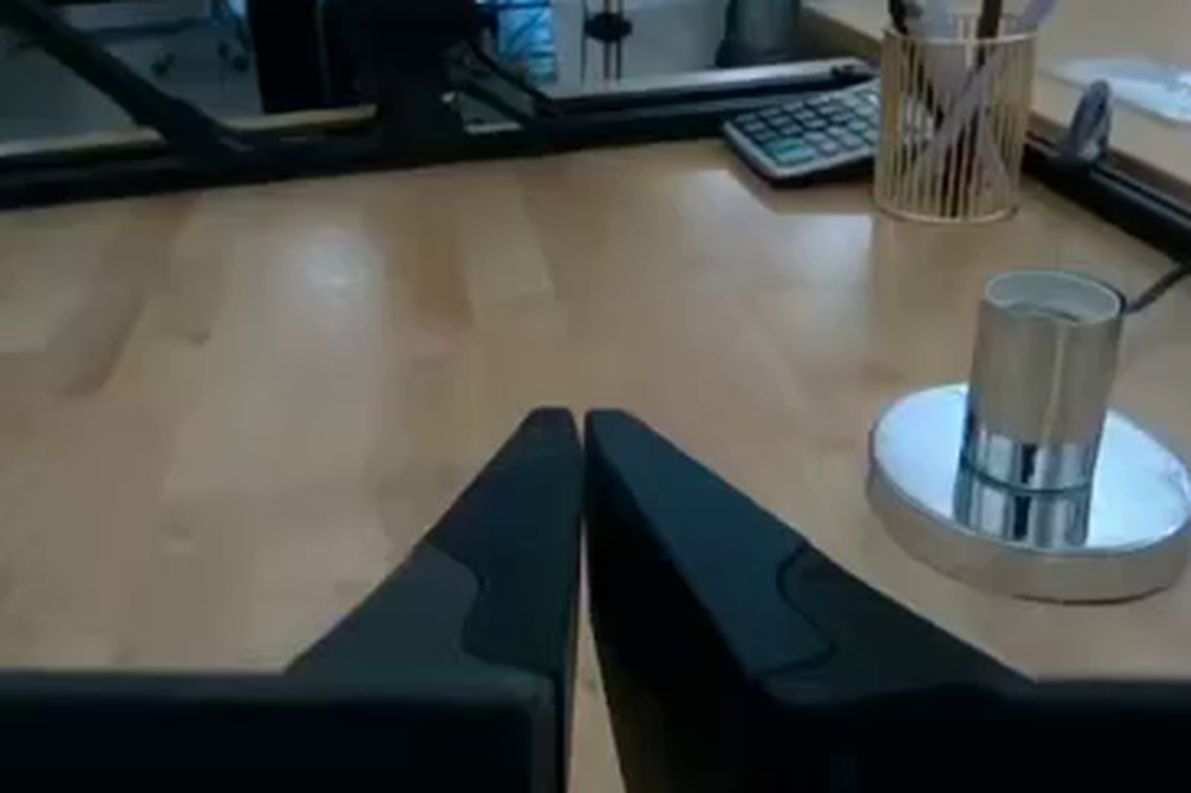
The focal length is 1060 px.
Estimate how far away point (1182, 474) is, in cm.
34.3
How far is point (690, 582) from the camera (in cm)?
6.9
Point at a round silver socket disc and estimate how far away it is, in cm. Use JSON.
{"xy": [1091, 543], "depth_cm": 31.8}
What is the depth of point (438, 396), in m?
0.46
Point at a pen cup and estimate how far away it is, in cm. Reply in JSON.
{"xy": [960, 79], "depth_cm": 55.6}
